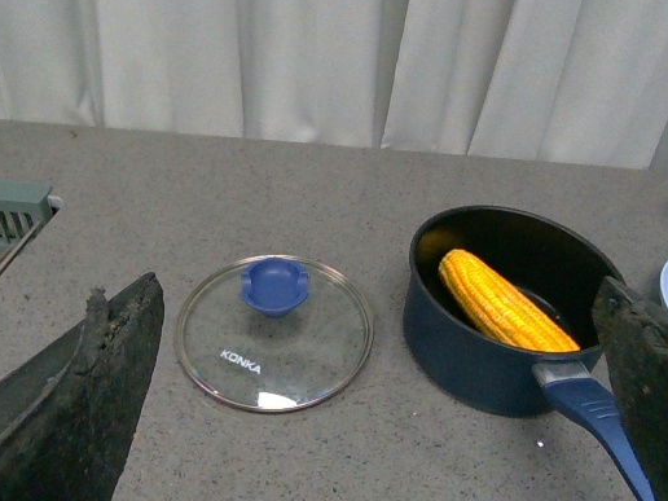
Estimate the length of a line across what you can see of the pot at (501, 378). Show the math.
Actual span ≈ 15.3 cm
Opposite edges: (507, 414), (598, 250)
Span in the image = √((598 - 507)² + (414 - 250)²) = 188 px
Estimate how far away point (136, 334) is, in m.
0.085
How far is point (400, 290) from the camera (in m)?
0.501
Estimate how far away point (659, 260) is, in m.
0.567
